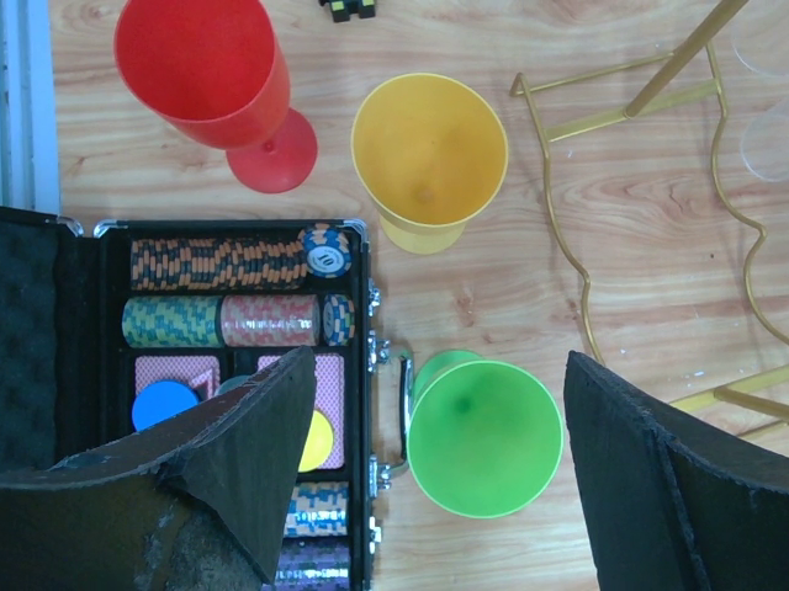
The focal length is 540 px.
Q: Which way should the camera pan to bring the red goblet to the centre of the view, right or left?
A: left
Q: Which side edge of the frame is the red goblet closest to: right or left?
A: left
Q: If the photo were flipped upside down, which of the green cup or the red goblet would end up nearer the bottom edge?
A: the red goblet
